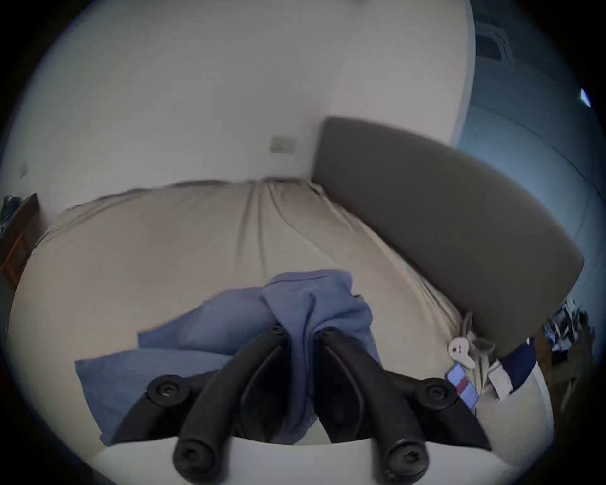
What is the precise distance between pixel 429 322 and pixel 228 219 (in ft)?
2.574

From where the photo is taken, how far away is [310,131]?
106.2 cm

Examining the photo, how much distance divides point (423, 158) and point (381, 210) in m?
0.294

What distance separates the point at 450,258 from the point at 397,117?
628 millimetres

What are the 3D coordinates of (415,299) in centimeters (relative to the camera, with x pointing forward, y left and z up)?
(50.1, -37.1, -18.6)

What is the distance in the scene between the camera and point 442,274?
20.23 inches

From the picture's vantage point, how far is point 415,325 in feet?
1.382

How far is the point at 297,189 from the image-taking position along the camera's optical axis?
3.296 feet

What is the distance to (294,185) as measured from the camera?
1.052 m

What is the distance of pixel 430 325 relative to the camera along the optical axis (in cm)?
42.4

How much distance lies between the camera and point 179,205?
0.656 m

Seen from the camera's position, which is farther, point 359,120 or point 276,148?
point 276,148

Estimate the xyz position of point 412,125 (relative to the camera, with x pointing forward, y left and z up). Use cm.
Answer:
(55.5, -45.6, 49.5)

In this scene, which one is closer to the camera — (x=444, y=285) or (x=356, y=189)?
(x=444, y=285)

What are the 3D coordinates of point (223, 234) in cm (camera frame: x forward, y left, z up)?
(56.5, 26.7, 2.8)

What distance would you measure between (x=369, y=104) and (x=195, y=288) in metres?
1.072

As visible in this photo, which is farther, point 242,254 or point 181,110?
point 181,110

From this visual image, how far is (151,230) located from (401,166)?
38.41 inches

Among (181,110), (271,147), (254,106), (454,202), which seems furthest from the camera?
(271,147)

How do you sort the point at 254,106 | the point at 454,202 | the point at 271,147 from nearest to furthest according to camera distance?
1. the point at 454,202
2. the point at 254,106
3. the point at 271,147

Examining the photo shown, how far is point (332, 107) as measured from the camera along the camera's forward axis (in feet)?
3.083

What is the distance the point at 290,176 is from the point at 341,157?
1.470ft

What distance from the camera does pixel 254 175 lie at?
1.105m
